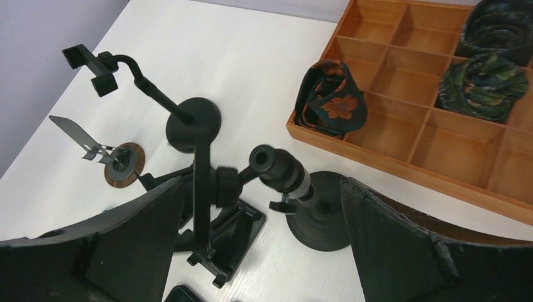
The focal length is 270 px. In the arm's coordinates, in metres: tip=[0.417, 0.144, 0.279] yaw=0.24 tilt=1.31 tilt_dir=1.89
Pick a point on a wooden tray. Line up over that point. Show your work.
Wooden tray: pixel (461, 154)
Going straight down, the gripper lands at: (315, 235)
Error right in the picture ≈ 0.200 m
Error up in the picture ≈ 0.097 m
Picture right, in the arm's axes = (cos(yaw), sin(yaw)) = (cos(0.24), sin(0.24)) = (0.971, 0.238)
Picture up, in the arm's axes = (-sin(yaw), cos(yaw)) = (-0.238, 0.971)
Move = error right × picture right + error up × picture up = 0.200 × (0.971, 0.238) + 0.097 × (-0.238, 0.971) = (0.171, 0.142) m
New position = tip + move = (0.417, 0.144) + (0.171, 0.142) = (0.588, 0.286) m
Distance to move = √(0.171² + 0.142²) = 0.222 m
Lined up already (within 0.02 m)? 0.222 ≥ 0.02, so no
